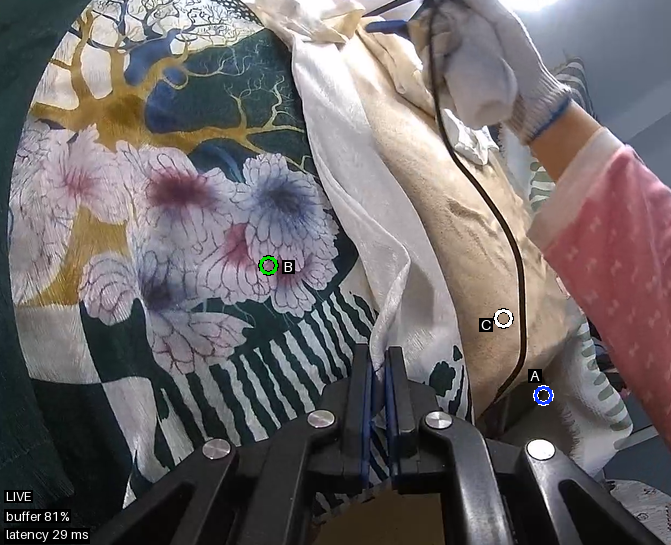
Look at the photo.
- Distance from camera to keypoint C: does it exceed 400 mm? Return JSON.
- {"value": false}
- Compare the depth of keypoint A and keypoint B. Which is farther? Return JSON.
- {"value": "keypoint A"}
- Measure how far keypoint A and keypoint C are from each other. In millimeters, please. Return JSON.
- {"value_mm": 779}
